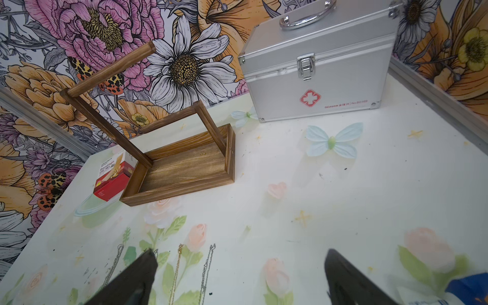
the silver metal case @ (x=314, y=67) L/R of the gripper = right
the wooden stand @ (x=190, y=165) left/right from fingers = left 13.0 centimeters
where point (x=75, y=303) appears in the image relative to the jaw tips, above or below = below
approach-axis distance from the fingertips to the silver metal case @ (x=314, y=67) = 29.3 centimeters
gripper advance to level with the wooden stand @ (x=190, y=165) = 32.7 centimeters
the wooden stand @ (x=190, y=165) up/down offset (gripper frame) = down 12.5 centimeters
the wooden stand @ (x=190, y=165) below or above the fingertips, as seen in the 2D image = above
